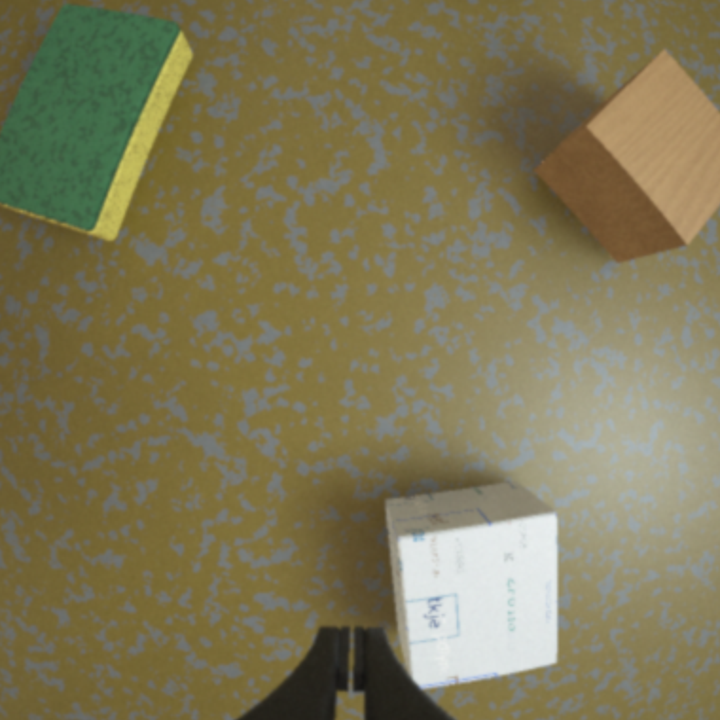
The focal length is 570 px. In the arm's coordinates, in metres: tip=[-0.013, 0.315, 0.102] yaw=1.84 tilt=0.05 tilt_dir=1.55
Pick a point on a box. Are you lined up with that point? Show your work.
Box: at (474, 582)
Spot straight below the gripper: (343, 510)
Offset right in the image ≈ 0.043 m
Offset up in the image ≈ -0.012 m
Image right, in the arm's axes = (cos(yaw), sin(yaw)) = (cos(1.84), sin(1.84)) = (-0.266, 0.964)
Image up, in the arm's axes = (-sin(yaw), cos(yaw)) = (-0.964, -0.266)
Move = offset right × image right + offset up × image up = 0.043 × (-0.266, 0.964) + (-0.012) × (-0.964, -0.266) = (0.000, 0.045) m
Target = tip + move = (-0.013, 0.315) + (0.000, 0.045) = (-0.013, 0.360) m
Length of the move = √(0.000² + 0.045²) = 0.045 m
Lined up (within 0.02 m)? 0.045 ≥ 0.02, so no
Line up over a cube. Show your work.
Cube: at (648, 163)
Spot straight below the gripper: (343, 510)
Offset right in the image ≈ 0.100 m
Offset up in the image ≈ 0.133 m
Image right, in the arm's axes = (cos(yaw), sin(yaw)) = (cos(1.84), sin(1.84)) = (-0.266, 0.964)
Image up, in the arm's axes = (-sin(yaw), cos(yaw)) = (-0.964, -0.266)
Move = offset right × image right + offset up × image up = 0.100 × (-0.266, 0.964) + 0.133 × (-0.964, -0.266) = (-0.155, 0.061) m
Target = tip + move = (-0.013, 0.315) + (-0.155, 0.061) = (-0.168, 0.376) m
Length of the move = √((-0.155)² + 0.061²) = 0.167 m
Lined up before moving (within 0.02 m)? 0.167 ≥ 0.02, so no
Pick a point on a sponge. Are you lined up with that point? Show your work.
Sponge: at (86, 118)
Spot straight below the gripper: (343, 510)
Offset right in the image ≈ -0.103 m
Offset up in the image ≈ 0.152 m
Image right, in the arm's axes = (cos(yaw), sin(yaw)) = (cos(1.84), sin(1.84)) = (-0.266, 0.964)
Image up, in the arm's axes = (-sin(yaw), cos(yaw)) = (-0.964, -0.266)
Move = offset right × image right + offset up × image up = -0.103 × (-0.266, 0.964) + 0.152 × (-0.964, -0.266) = (-0.119, -0.140) m
Target = tip + move = (-0.013, 0.315) + (-0.119, -0.140) = (-0.132, 0.175) m
Length of the move = √((-0.119)² + (-0.140)²) = 0.184 m
Lined up (within 0.02 m)? 0.184 ≥ 0.02, so no
